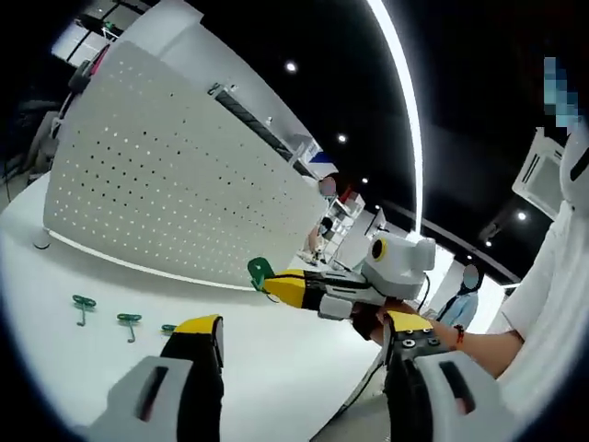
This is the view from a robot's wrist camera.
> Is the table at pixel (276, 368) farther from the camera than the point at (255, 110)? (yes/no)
No.
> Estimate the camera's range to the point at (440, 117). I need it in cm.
172.8 cm.
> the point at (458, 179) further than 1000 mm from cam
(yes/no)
Yes.
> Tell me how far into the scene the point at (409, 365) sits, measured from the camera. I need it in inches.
2.0 in.
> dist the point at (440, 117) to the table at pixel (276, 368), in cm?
288.7 cm.
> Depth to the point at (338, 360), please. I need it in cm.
44.1 cm.
